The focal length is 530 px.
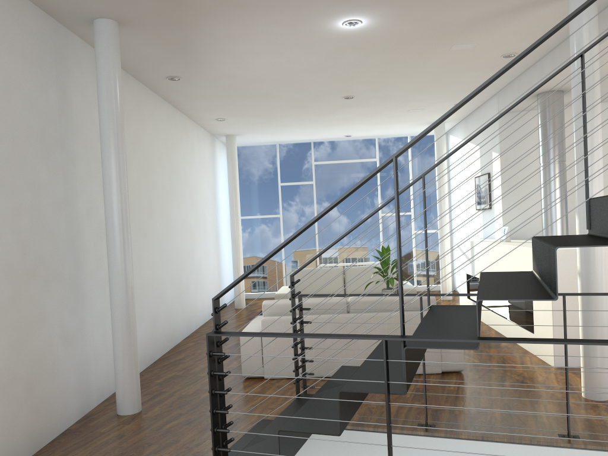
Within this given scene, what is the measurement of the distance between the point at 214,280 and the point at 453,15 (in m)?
4.57

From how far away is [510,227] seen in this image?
5673 mm

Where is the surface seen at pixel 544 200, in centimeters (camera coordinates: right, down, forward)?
(220, -38, 480)

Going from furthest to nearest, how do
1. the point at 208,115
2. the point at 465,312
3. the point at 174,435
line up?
the point at 208,115 → the point at 174,435 → the point at 465,312

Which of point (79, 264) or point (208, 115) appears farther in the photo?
point (208, 115)

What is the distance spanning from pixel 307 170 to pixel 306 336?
21.4 feet

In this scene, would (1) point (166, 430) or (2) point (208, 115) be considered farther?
(2) point (208, 115)

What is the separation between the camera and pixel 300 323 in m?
3.01

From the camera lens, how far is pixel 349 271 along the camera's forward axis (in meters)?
6.51

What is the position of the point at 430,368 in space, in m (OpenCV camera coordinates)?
(0.90, 0.90, 3.75)

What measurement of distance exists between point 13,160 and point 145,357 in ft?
7.08

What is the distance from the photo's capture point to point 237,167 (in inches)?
287

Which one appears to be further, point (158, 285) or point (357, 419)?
point (158, 285)

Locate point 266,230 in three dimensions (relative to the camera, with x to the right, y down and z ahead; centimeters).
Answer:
(-59, -18, 831)

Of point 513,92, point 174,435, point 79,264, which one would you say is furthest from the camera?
point 513,92

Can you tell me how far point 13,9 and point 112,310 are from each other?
5.68 ft

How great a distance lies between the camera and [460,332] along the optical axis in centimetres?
201

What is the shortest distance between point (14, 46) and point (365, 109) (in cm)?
403

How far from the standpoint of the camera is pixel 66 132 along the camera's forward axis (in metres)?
3.20

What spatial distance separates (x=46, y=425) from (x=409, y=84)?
13.5 ft

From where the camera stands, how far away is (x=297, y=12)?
3.21 metres

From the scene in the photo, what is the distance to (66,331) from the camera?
309cm

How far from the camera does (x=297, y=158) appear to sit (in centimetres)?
825
